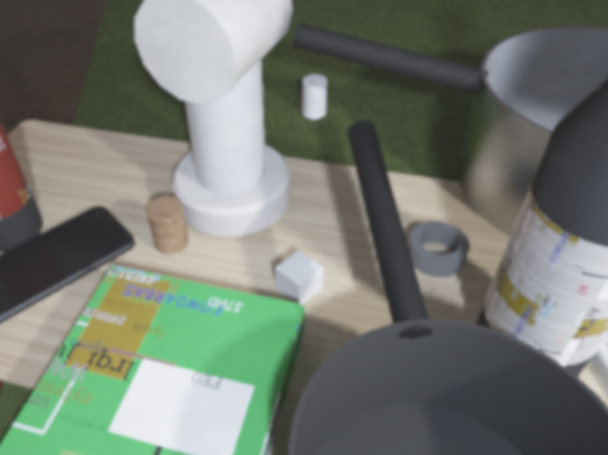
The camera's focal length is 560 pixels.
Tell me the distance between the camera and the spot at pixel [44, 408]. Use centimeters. 35.5 centimetres
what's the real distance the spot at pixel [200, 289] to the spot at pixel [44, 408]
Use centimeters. 13.8 centimetres
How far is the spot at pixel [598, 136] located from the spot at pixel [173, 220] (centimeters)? 31.6 centimetres
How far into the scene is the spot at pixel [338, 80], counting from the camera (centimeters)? 71.8 centimetres
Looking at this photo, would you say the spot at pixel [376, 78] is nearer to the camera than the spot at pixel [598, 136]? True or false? False
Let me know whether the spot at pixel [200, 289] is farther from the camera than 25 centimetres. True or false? True
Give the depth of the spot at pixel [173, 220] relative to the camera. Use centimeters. 47.0 centimetres
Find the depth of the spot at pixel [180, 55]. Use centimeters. 39.8 centimetres
